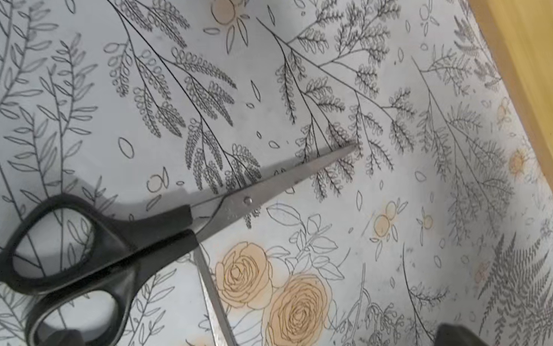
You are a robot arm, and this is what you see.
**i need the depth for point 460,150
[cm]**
25.0 centimetres.

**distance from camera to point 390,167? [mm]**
214 millimetres.

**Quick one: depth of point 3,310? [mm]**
118 millimetres.

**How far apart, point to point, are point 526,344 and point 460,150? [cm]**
20.0 centimetres.

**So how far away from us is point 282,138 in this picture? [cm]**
16.9 centimetres.

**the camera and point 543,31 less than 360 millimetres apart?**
Yes.

